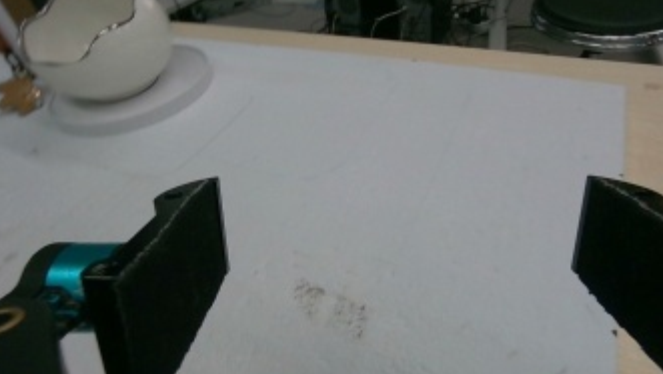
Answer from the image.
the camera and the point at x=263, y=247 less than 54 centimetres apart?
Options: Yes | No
Yes

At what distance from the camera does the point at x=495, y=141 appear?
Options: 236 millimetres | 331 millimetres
331 millimetres

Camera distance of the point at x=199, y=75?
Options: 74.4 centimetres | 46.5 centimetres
46.5 centimetres

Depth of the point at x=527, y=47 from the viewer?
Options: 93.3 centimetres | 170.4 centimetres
170.4 centimetres

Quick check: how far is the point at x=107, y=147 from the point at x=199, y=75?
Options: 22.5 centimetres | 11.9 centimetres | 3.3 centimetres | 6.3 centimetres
11.9 centimetres

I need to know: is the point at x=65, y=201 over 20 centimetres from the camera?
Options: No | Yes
Yes

